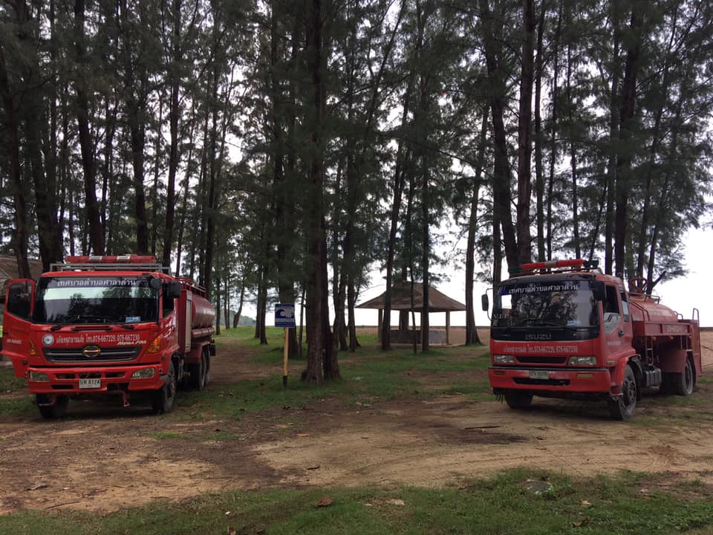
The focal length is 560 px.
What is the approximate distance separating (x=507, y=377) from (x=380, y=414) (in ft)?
8.60

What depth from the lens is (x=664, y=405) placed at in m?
12.6

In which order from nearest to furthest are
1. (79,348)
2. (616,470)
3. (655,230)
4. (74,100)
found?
(616,470), (79,348), (74,100), (655,230)

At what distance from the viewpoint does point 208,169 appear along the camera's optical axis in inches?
1198

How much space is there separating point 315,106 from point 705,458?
11024 mm

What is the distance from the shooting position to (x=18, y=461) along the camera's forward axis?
7473mm

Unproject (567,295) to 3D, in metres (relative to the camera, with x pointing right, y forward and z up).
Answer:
(3.89, 10.31, -0.51)

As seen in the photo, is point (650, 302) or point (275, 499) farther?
point (650, 302)

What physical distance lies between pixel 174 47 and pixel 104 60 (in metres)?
3.99

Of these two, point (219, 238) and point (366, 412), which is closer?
point (366, 412)

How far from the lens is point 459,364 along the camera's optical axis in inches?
880

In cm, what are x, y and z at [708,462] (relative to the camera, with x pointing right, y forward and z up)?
(459, 731, -254)

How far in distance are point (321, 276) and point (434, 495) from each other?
9.41 meters

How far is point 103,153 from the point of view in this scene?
22.3 m

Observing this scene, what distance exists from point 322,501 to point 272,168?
16988mm

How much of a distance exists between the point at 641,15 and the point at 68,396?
17.2 metres

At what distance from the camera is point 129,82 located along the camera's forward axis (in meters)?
19.1

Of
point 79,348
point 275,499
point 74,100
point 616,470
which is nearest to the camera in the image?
point 275,499

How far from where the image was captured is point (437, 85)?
17.9 metres

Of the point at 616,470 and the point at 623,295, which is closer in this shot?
the point at 616,470

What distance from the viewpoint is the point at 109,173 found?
22.8 meters

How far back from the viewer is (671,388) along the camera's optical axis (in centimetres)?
1398

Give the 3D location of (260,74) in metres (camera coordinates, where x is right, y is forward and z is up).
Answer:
(-2.65, 15.42, 5.30)
